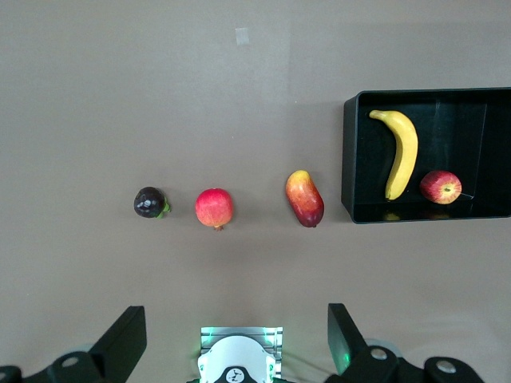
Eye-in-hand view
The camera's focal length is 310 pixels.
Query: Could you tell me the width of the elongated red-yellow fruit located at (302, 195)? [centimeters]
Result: 6.3 cm.
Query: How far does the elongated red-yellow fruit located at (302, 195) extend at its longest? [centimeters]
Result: 11.4 cm.
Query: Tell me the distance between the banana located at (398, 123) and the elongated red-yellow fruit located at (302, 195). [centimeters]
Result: 23.5 cm.
